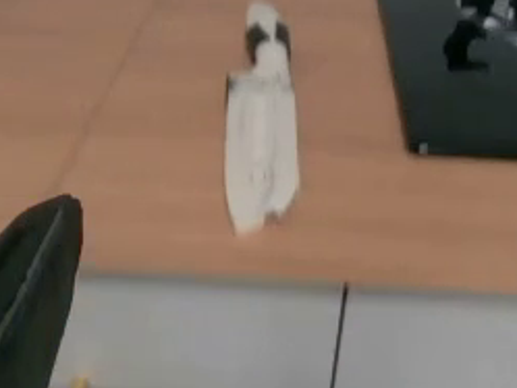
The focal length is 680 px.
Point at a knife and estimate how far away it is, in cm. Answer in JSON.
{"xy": [262, 113], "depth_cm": 36.9}
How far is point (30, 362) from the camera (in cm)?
9.7
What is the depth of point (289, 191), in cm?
33.8
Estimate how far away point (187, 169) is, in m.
0.352
